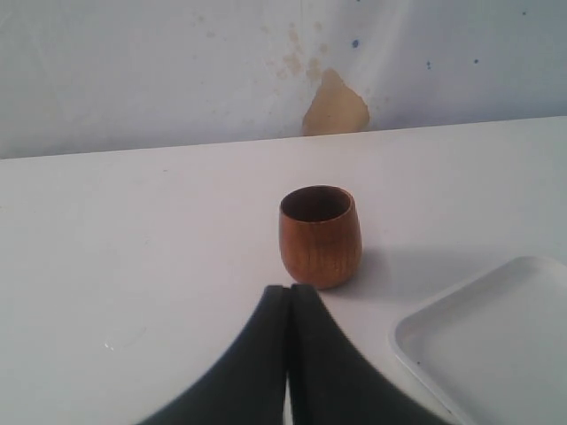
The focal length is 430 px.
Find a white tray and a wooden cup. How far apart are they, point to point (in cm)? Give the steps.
White tray: at (485, 344), depth ≈ 32.3 cm
Wooden cup: at (320, 227), depth ≈ 35.7 cm
Offset in the image plane ≈ 14.3 cm
Depth offset = 35.7 − 32.3 = 3.4 cm
Total distance = √(offset in the image plane² + depth offset²) = √(14.3² + 3.4²) = 14.7 cm
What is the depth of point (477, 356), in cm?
31.5
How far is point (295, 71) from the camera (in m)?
0.683
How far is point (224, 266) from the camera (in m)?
0.447
